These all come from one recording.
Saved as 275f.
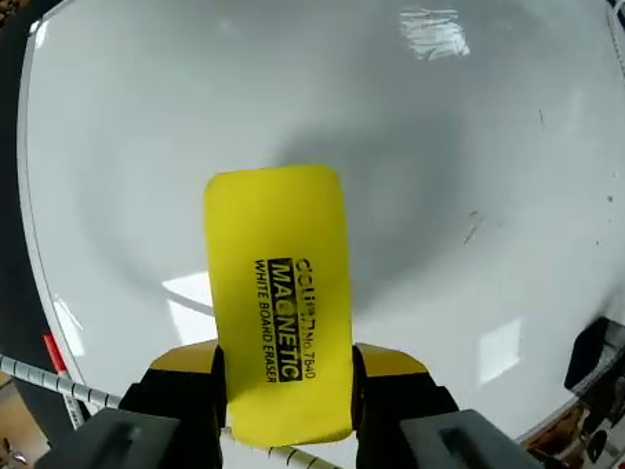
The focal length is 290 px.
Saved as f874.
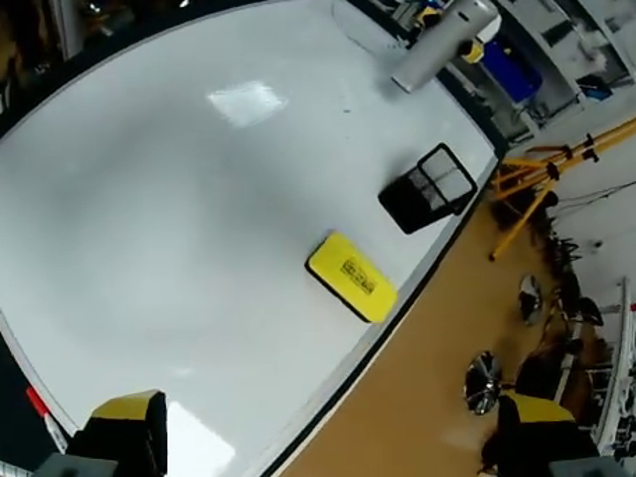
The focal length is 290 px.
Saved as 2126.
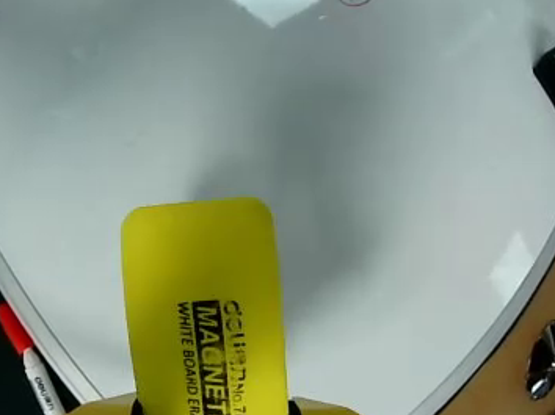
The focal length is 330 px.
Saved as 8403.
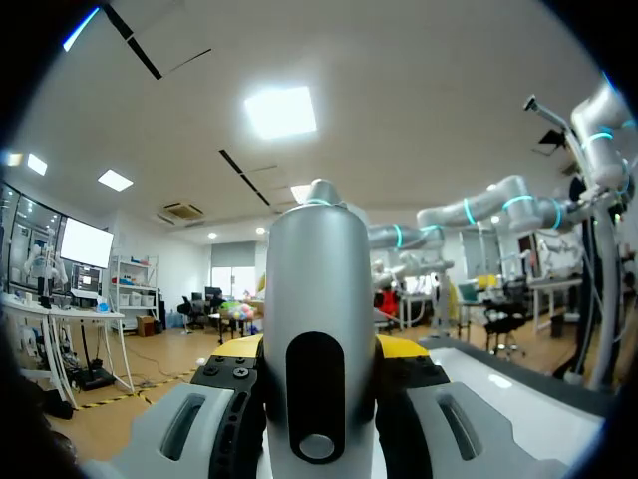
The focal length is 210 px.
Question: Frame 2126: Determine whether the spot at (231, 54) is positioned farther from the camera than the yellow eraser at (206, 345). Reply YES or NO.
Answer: YES.

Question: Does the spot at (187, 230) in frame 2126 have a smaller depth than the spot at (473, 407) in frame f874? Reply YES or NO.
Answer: YES.

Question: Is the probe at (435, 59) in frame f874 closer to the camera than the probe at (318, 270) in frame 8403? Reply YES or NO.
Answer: NO.

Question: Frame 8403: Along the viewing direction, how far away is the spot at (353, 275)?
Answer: 8.9 centimeters.

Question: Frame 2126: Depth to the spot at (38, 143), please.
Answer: 18.2 centimeters.

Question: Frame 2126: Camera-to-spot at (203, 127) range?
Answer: 19.5 centimeters.

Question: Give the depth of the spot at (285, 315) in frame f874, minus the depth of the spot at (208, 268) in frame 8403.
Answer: -512.8 centimeters.

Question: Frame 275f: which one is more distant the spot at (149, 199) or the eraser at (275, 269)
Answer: The spot at (149, 199).

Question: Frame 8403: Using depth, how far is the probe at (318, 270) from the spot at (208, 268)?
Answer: 632.8 centimeters.

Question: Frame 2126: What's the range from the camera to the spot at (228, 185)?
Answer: 19.1 centimeters.

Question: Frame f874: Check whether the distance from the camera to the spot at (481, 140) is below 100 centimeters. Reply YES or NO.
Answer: YES.

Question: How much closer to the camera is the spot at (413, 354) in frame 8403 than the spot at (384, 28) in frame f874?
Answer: 49.3 centimeters.

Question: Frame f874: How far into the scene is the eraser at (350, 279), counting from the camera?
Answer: 32.2 centimeters.

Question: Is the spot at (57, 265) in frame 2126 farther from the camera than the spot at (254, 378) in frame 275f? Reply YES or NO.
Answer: YES.

